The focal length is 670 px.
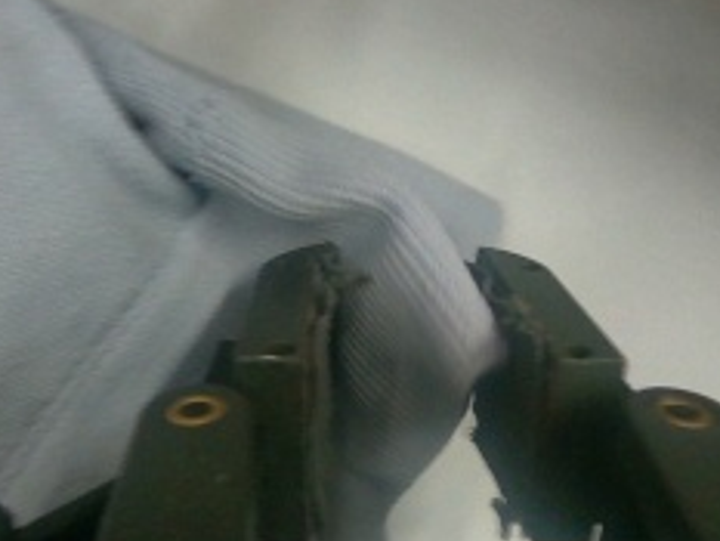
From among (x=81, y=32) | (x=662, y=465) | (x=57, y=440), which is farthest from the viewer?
(x=81, y=32)

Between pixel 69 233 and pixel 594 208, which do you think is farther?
pixel 594 208

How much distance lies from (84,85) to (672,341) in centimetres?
12.3

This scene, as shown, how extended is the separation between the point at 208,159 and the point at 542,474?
0.223ft

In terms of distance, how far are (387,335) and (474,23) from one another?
0.087 m

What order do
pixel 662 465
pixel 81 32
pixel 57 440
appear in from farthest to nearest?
pixel 81 32
pixel 57 440
pixel 662 465

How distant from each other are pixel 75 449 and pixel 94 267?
26 mm

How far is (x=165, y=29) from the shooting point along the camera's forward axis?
13.8cm

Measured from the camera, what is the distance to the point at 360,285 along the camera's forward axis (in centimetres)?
10.4

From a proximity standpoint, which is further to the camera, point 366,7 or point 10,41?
point 366,7

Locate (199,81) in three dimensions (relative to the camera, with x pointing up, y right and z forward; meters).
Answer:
(0.035, -0.030, 0.125)

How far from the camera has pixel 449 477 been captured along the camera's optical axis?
0.117 meters

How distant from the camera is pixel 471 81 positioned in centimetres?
14.9

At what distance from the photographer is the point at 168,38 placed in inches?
5.43

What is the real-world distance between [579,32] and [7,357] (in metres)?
0.138

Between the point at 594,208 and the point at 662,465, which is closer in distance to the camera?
the point at 662,465

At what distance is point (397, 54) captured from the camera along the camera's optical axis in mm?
147

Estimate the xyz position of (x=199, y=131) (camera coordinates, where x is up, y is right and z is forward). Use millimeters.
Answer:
(23, -26, 109)

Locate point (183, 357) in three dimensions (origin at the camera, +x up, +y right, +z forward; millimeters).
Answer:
(-13, -26, 97)

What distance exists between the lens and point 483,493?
0.407 ft

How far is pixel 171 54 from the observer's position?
0.450 ft

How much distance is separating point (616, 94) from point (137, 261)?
0.114m

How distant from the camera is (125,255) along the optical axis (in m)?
0.101
